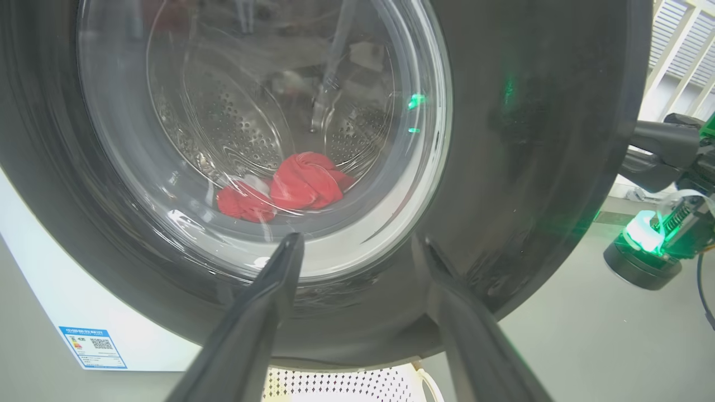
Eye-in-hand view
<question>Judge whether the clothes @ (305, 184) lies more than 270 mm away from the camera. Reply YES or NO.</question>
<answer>YES.</answer>
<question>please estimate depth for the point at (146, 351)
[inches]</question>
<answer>16.4 in.</answer>
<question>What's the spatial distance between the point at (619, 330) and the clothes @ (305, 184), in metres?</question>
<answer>0.989 m.</answer>
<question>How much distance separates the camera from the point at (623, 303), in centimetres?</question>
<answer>86.4 cm.</answer>
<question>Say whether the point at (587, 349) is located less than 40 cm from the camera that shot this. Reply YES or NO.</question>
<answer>NO.</answer>
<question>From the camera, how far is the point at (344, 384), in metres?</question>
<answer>0.480 m.</answer>
